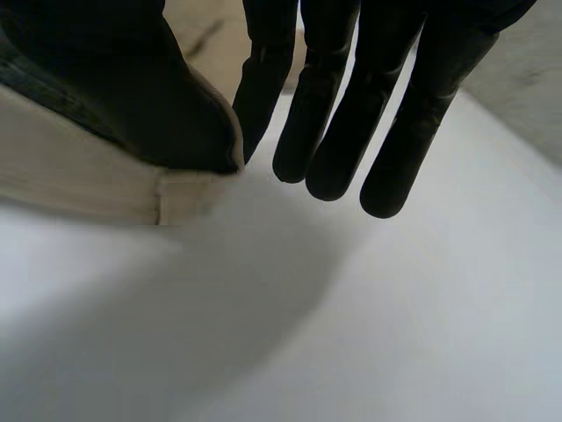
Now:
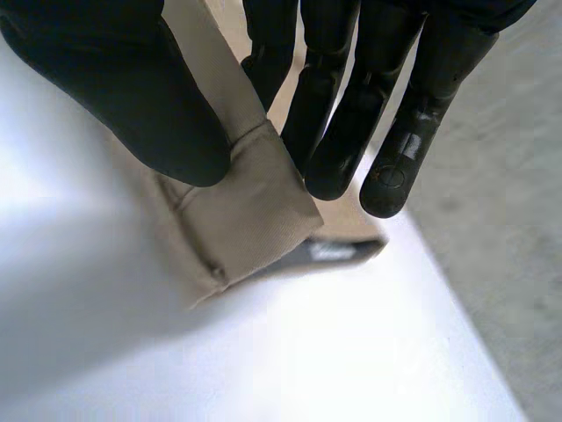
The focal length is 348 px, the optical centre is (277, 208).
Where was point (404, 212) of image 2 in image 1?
[470, 107]
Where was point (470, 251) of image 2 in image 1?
[559, 122]
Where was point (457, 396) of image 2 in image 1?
out of view
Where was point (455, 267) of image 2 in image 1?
[546, 145]
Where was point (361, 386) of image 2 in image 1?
[494, 264]
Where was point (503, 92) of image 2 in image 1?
out of view
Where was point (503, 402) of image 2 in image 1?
out of view
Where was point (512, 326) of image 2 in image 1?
out of view
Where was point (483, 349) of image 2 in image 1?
out of view
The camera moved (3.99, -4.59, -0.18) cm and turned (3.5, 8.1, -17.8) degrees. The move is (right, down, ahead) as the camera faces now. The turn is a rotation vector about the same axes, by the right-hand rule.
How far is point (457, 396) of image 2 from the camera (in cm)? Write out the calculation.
Same point in image 1: out of view, so can't triangulate
Depth by eye ≈ 42.7 cm
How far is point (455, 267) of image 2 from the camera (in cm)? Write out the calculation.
Same point in image 1: (546, 145)
Lens distortion: small
With the camera's turn undone = (546, 145) rotated by (-3.5, -8.1, 17.8) degrees = (477, 241)
Disparity in y = 241 − 267 = -26 px
Pixels from centre = 241 − 208 = 33 px
Depth = (focal length × move down − pixels from centre × move ahead) / disparity = (348 × (-4.59) − 33 × (-0.18)) / (-26) = (-1597.32 − (-5.94)) / (-26) = -1591.38 / (-26) = 61.2 cm
